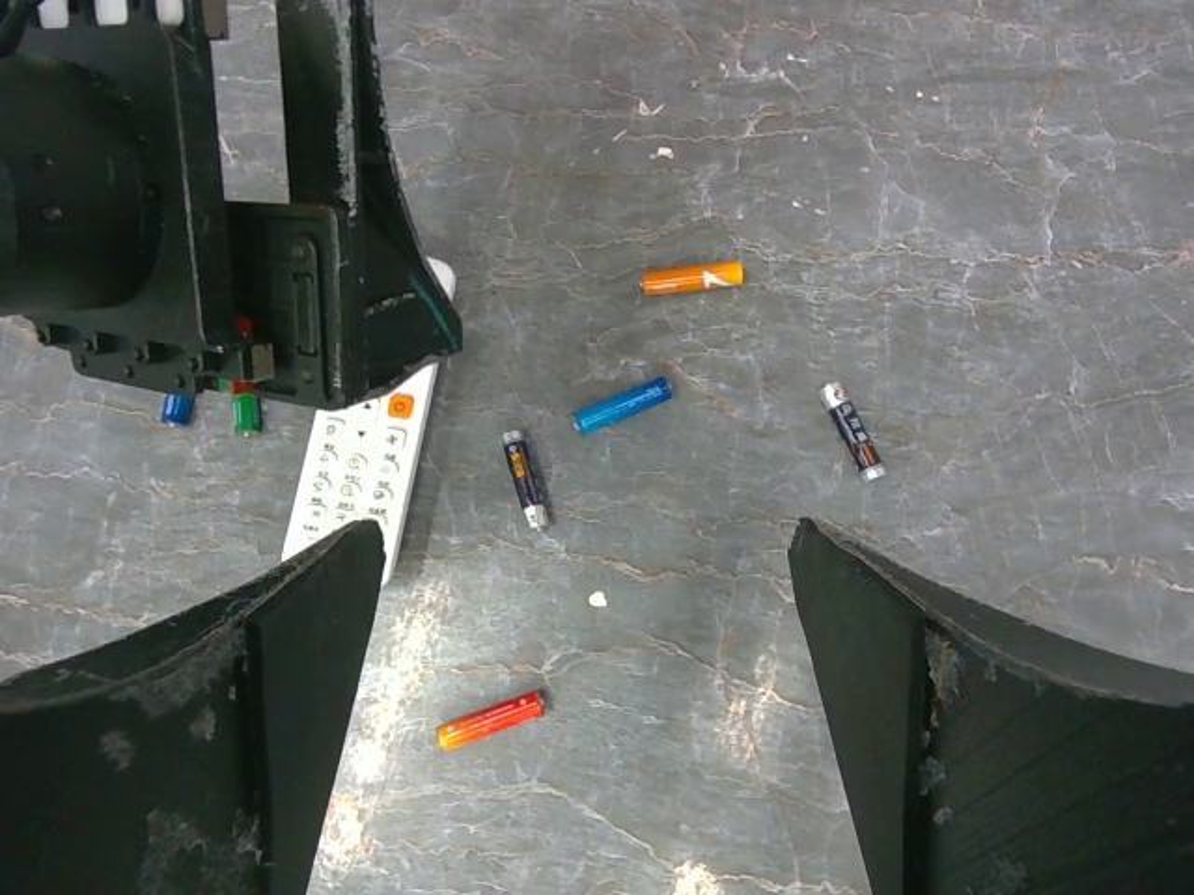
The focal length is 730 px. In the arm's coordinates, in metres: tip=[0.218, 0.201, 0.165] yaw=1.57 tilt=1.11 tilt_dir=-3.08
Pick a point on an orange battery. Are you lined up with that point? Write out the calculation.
Orange battery: at (487, 722)
Spot straight below the gripper: (628, 574)
Error right in the picture ≈ -0.056 m
Error up in the picture ≈ -0.057 m
Picture right, in the arm's axes = (cos(yaw), sin(yaw)) = (cos(1.57), sin(1.57)) = (0.001, 1.000)
Picture up, in the arm's axes = (-sin(yaw), cos(yaw)) = (-1.000, 0.001)
Move = error right * picture right + error up * picture up = -0.056 * (0.001, 1.000) + (-0.057) * (-1.000, 0.001) = (0.057, -0.056) m
Target = tip + move = (0.218, 0.201) + (0.057, -0.056) = (0.275, 0.145) m
Length of the move = sqrt(0.057^2 + (-0.056)^2) = 0.080 m
Lined up (within 0.02 m)? 0.080 >= 0.02, so no
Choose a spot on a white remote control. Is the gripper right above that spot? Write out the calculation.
White remote control: at (362, 448)
Spot straight below the gripper: (628, 574)
Error right in the picture ≈ -0.105 m
Error up in the picture ≈ 0.051 m
Picture right, in the arm's axes = (cos(yaw), sin(yaw)) = (cos(1.57), sin(1.57)) = (0.001, 1.000)
Picture up, in the arm's axes = (-sin(yaw), cos(yaw)) = (-1.000, 0.001)
Move = error right * picture right + error up * picture up = -0.105 * (0.001, 1.000) + 0.051 * (-1.000, 0.001) = (-0.051, -0.105) m
Target = tip + move = (0.218, 0.201) + (-0.051, -0.105) = (0.167, 0.096) m
Length of the move = sqrt((-0.051)^2 + (-0.105)^2) = 0.117 m
Lined up (within 0.02 m)? 0.117 >= 0.02, so no
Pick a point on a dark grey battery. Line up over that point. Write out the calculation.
Dark grey battery: at (532, 498)
Spot straight below the gripper: (628, 574)
Error right in the picture ≈ -0.038 m
Error up in the picture ≈ 0.031 m
Picture right, in the arm's axes = (cos(yaw), sin(yaw)) = (cos(1.57), sin(1.57)) = (0.001, 1.000)
Picture up, in the arm's axes = (-sin(yaw), cos(yaw)) = (-1.000, 0.001)
Move = error right * picture right + error up * picture up = -0.038 * (0.001, 1.000) + 0.031 * (-1.000, 0.001) = (-0.031, -0.038) m
Target = tip + move = (0.218, 0.201) + (-0.031, -0.038) = (0.187, 0.163) m
Length of the move = sqrt((-0.031)^2 + (-0.038)^2) = 0.049 m
Lined up before the move (within 0.02 m)? 0.049 >= 0.02, so no
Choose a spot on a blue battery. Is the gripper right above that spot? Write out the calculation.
Blue battery: at (653, 392)
Spot straight below the gripper: (628, 574)
Error right in the picture ≈ 0.013 m
Error up in the picture ≈ 0.074 m
Picture right, in the arm's axes = (cos(yaw), sin(yaw)) = (cos(1.57), sin(1.57)) = (0.001, 1.000)
Picture up, in the arm's axes = (-sin(yaw), cos(yaw)) = (-1.000, 0.001)
Move = error right * picture right + error up * picture up = 0.013 * (0.001, 1.000) + 0.074 * (-1.000, 0.001) = (-0.074, 0.013) m
Target = tip + move = (0.218, 0.201) + (-0.074, 0.013) = (0.144, 0.214) m
Length of the move = sqrt((-0.074)^2 + 0.013^2) = 0.075 m
Lined up (within 0.02 m)? 0.075 >= 0.02, so no
